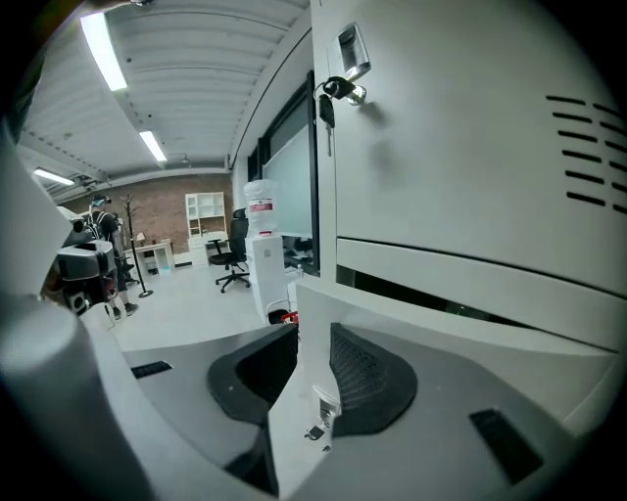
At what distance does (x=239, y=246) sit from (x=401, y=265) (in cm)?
237.5

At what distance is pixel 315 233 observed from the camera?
4.254 ft

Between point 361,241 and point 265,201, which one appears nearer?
point 361,241

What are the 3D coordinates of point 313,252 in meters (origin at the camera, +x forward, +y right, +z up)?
(1.351, -0.011, -0.007)

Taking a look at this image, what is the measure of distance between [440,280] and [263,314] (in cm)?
149.5

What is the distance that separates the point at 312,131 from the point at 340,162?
136.3 centimetres

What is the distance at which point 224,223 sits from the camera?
372.0 centimetres

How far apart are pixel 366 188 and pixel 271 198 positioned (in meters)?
1.249

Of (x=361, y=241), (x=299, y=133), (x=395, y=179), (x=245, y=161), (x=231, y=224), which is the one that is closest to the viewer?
(x=395, y=179)

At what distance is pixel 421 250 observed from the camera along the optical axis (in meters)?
0.090

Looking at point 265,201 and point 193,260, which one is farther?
point 193,260

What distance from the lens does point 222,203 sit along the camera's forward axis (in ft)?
11.775

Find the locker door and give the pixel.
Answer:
[297, 435]

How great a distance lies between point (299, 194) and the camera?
159.0cm

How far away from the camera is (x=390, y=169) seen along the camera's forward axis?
9.5 cm

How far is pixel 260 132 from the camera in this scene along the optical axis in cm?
212.7

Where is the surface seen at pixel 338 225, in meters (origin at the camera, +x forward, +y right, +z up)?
(0.151, 0.025, 0.028)

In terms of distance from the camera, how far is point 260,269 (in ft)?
4.017
